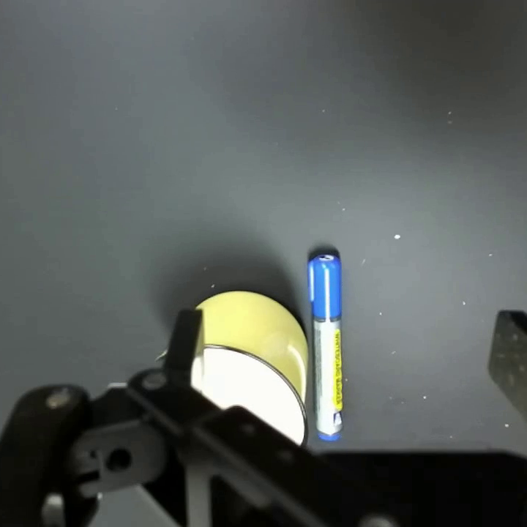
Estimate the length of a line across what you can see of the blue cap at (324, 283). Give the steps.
Physical size ≈ 4.2 cm
Edge pixels: (324, 255), (324, 319)
Apparent size = 319 - 255 = 64 px
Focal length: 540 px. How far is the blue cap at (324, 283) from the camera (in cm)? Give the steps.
Depth = focal length * physical size / apparent size = 540 * 4.2 / 64 = 35.4 cm
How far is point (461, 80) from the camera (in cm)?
29.1
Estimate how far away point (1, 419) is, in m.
0.431
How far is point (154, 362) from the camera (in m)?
0.389
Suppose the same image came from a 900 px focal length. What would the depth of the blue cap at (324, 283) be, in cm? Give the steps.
Depth = focal length * physical size / apparent size = 900 * 4.2 / 64 = 59.1 cm
